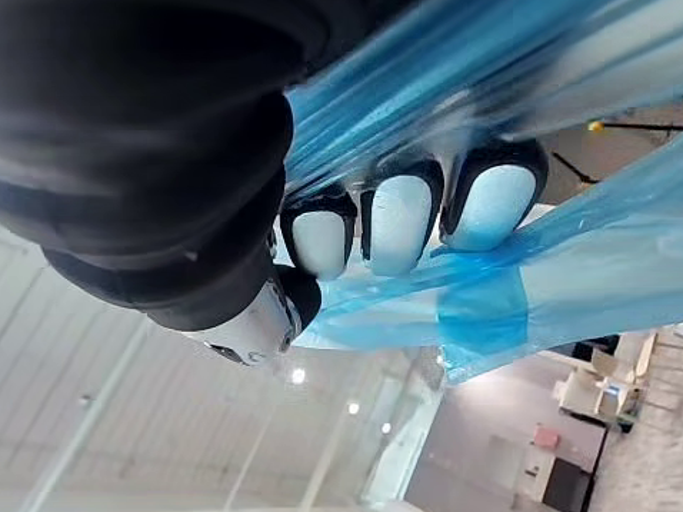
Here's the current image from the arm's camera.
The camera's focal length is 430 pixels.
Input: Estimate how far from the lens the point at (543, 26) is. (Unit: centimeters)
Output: ~6.9 cm
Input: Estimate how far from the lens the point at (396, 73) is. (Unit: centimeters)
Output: ~7.6 cm
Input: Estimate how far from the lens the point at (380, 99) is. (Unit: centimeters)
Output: ~8.2 cm
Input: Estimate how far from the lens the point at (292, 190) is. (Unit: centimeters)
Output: ~11.2 cm
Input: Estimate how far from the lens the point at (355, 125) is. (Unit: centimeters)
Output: ~8.9 cm
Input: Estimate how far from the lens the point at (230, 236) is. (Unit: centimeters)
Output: ~8.0 cm
